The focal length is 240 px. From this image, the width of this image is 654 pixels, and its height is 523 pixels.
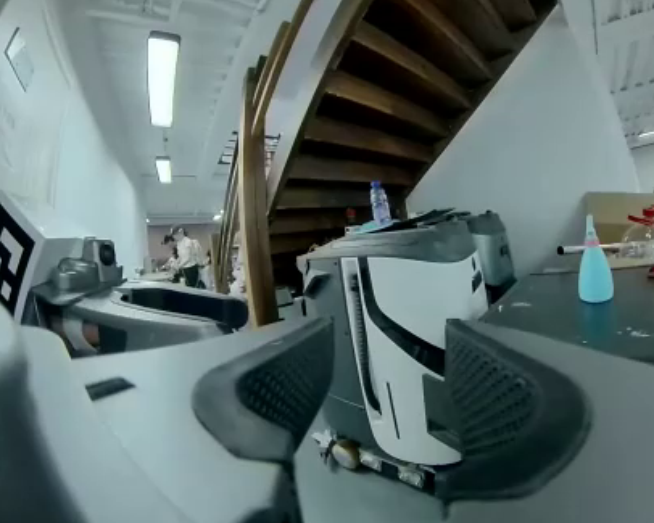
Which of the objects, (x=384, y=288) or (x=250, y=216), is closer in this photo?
(x=384, y=288)

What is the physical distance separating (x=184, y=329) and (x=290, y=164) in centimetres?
134.5

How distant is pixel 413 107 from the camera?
4.380ft

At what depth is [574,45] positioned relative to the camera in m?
0.653

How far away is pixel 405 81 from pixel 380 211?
0.871 meters

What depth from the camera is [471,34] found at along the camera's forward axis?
35.50 inches

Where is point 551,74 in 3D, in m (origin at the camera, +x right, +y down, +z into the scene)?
(1.528, -1.244, 0.868)

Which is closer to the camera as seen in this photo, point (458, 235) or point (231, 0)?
point (458, 235)

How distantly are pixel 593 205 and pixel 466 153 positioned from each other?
3.409 feet

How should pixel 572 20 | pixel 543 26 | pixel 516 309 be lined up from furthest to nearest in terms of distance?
pixel 543 26
pixel 572 20
pixel 516 309

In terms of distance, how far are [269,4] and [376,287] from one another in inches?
62.77

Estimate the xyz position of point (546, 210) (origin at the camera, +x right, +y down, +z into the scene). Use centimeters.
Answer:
(148.4, -27.3, 119.8)

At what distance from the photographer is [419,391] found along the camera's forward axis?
71.3 cm

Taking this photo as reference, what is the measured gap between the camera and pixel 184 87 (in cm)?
194.2

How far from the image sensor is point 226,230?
8.384ft

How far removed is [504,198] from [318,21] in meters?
1.789

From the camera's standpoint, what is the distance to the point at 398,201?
85.74 inches

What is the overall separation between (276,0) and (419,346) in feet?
5.891

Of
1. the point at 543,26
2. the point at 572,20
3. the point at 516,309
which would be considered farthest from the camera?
the point at 543,26

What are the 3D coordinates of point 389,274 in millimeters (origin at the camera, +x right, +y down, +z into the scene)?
(188, 44, 747)

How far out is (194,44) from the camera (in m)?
1.396

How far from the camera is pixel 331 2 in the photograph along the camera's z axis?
872mm
